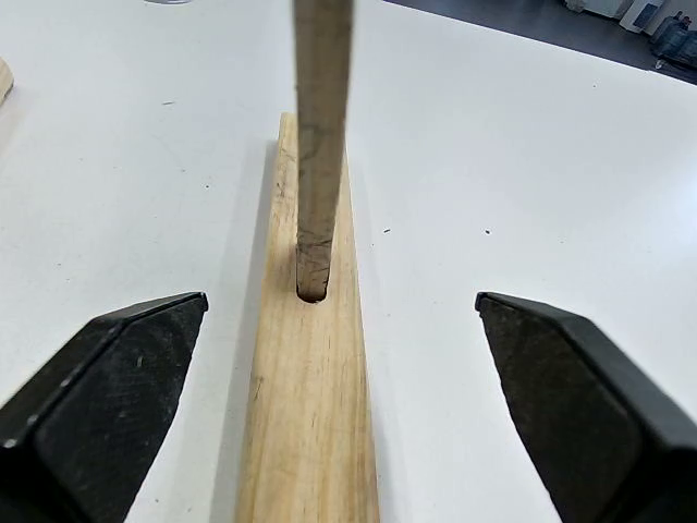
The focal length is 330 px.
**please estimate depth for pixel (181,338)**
About 3.5 in

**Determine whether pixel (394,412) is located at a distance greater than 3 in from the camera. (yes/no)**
Yes

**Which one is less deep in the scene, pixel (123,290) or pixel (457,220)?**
Pixel (123,290)

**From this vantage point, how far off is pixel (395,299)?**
About 6.7 in

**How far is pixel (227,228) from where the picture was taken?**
About 7.0 in

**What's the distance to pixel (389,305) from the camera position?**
About 6.6 in

